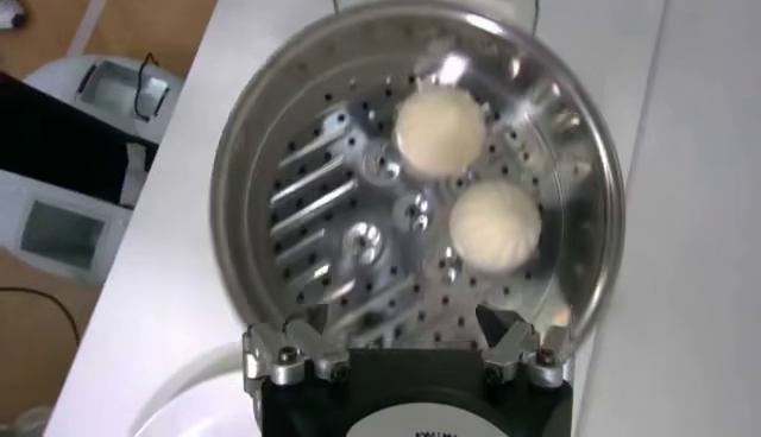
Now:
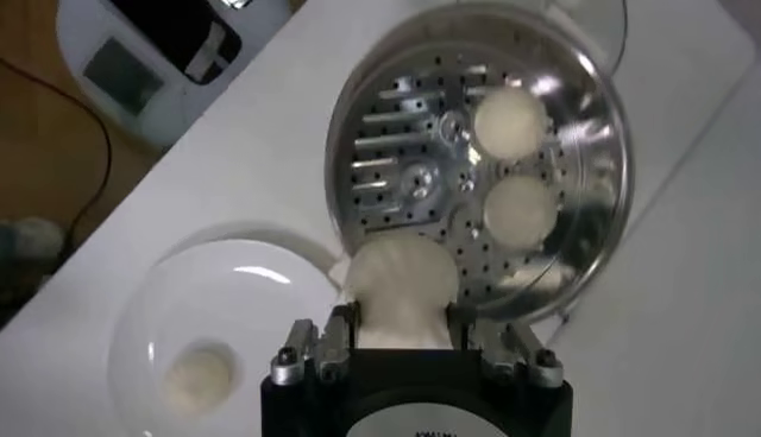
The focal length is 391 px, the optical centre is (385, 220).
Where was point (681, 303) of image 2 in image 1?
[726, 228]
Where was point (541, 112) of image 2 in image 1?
[467, 100]
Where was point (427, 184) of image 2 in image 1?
[374, 241]
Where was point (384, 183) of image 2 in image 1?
[324, 263]
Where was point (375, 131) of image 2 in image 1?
[290, 208]
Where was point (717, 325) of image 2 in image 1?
out of view
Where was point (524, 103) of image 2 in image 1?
[444, 99]
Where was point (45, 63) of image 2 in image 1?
out of view
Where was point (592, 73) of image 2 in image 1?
[501, 32]
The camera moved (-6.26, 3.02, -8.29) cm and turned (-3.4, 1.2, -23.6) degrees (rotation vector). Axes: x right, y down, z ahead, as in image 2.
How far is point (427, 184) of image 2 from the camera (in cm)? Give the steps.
In image 1: (374, 241)
Lens distortion: small
Corrected for the turn = (374, 241) rotated by (3.4, -1.2, 23.6) degrees = (363, 211)
Disparity in x = 363 - 427 = -64 px
Pixels from centre = 363 - 385 = -22 px
Depth = (focal length * move right - pixels from centre * move ahead) / disparity = (391 * (-6.26) - (-22) * (-8.29)) / (-64) = (-2447.66 - 182.38) / (-64) = -2630.04 / (-64) = 41.1 cm
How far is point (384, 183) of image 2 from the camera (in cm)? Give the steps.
In image 1: (324, 263)
Lens distortion: small
Corrected for the turn = (324, 263) rotated by (3.4, -1.2, 23.6) degrees = (309, 211)
Disparity in x = 309 - 384 = -75 px
Pixels from centre = 309 - 385 = -76 px
Depth = (focal length * move right - pixels from centre * move ahead) / disparity = (391 * (-6.26) - (-76) * (-8.29)) / (-75) = (-2447.66 - 630.04) / (-75) = -3077.7 / (-75) = 41.0 cm
